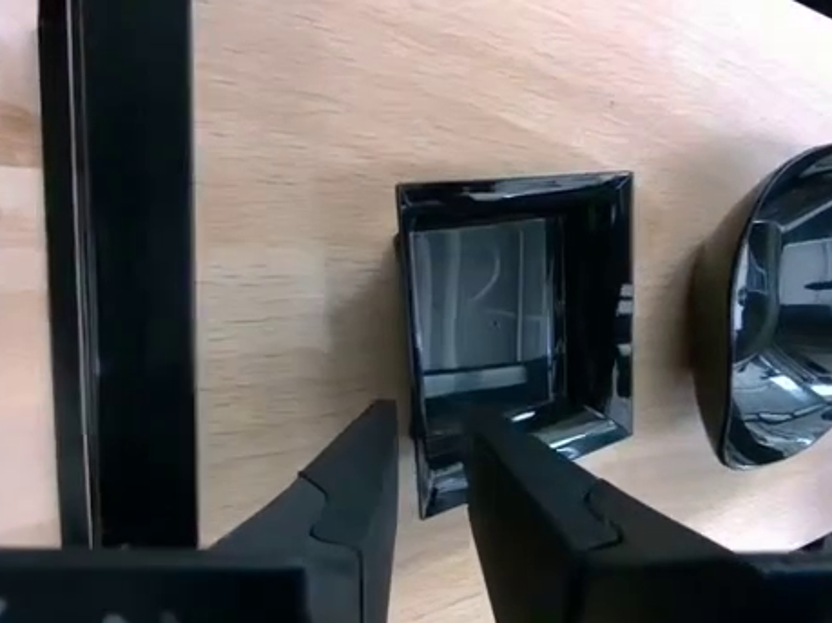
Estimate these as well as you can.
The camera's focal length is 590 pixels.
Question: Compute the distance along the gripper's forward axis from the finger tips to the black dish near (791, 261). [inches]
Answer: 3.0

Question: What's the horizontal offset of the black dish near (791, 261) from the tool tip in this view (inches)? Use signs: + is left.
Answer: -4.4

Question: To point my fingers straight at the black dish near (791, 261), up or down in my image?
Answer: up

